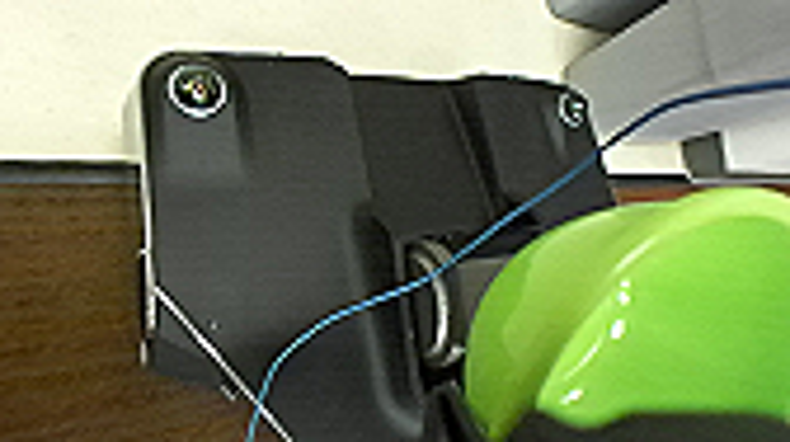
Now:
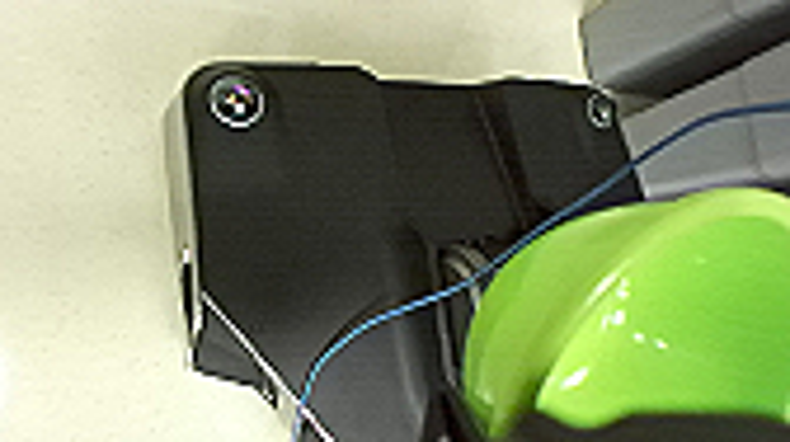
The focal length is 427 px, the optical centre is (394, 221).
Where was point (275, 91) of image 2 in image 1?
[238, 81]
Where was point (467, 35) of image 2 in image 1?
[444, 31]
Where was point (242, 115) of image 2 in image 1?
[202, 103]
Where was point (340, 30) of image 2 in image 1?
[315, 22]
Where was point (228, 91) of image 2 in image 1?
[188, 79]
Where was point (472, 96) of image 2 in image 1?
[444, 91]
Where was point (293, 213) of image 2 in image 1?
[255, 206]
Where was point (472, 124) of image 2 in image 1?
[444, 120]
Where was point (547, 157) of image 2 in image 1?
[518, 154]
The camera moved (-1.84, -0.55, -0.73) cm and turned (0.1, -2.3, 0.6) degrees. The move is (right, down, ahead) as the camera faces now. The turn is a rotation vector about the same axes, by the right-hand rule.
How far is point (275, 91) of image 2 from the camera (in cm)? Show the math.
In image 1: (238, 81)
Lens distortion: small
Corrected for the turn = (238, 81) rotated by (-0.1, 2.3, -0.6) degrees = (256, 85)
Shift in x = 256 - 275 = -19 px
Pixels from centre = 256 - 394 = -138 px
Depth = (focal length * move right - pixels from centre * move ahead) / shift = (427 * (-1.84) - (-138) * (-0.73)) / (-19) = (-785.68 - 100.74) / (-19) = -886.42 / (-19) = 46.7 cm
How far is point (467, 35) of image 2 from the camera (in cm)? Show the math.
In image 1: (444, 31)
Lens distortion: small
Corrected for the turn = (444, 31) rotated by (-0.1, 2.3, -0.6) degrees = (459, 30)
Shift in x = 459 - 467 = -8 px, too small to triangulate
Depth ~ 86.1 cm
